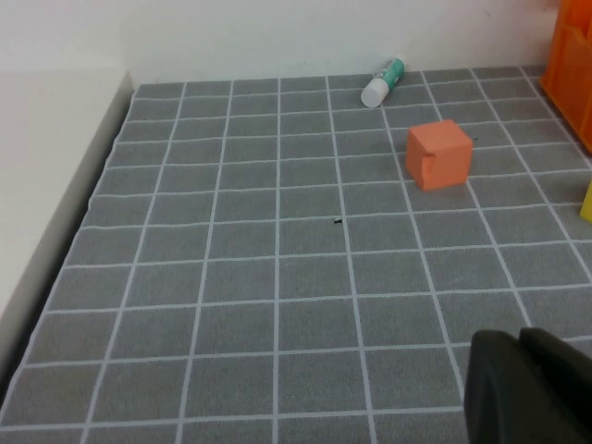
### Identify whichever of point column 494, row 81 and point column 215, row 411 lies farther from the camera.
Point column 494, row 81

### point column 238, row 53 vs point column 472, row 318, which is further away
Point column 238, row 53

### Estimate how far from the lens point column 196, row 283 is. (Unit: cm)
37.9 centimeters

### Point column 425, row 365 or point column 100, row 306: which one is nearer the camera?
Point column 425, row 365

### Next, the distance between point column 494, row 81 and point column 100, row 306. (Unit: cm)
43.1 centimeters

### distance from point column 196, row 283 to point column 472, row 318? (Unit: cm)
17.9 centimeters

